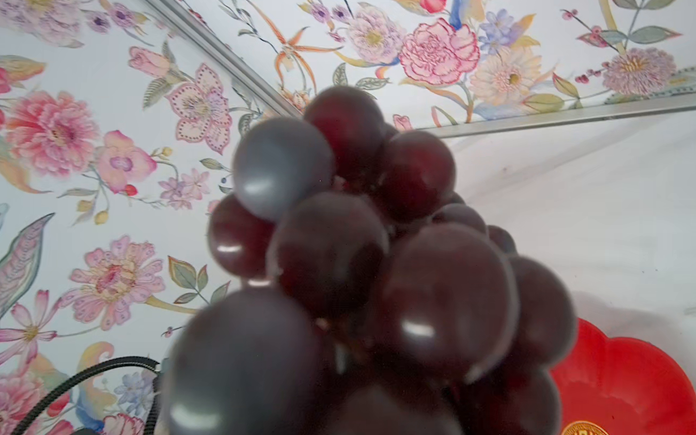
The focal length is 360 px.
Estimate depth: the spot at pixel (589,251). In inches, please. About 18.4 inches from the camera.
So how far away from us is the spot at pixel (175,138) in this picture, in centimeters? That's 76.9 centimeters.
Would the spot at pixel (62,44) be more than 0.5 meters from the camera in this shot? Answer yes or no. yes
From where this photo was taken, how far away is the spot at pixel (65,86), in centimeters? 64.7 centimeters or so.
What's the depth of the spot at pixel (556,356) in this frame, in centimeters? Roughly 7.4 centimeters.
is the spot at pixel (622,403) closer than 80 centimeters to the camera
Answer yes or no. yes
